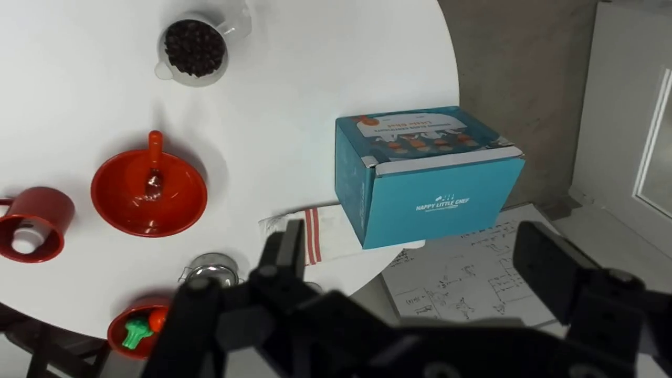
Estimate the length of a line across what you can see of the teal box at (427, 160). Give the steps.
Physical size ≈ 22.9 cm
Edges: (422, 109), (436, 238)
Apparent size = √((436 - 422)² + (238 - 109)²) = 130 px
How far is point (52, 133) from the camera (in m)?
0.551
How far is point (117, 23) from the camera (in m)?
0.498
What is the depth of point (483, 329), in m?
0.097
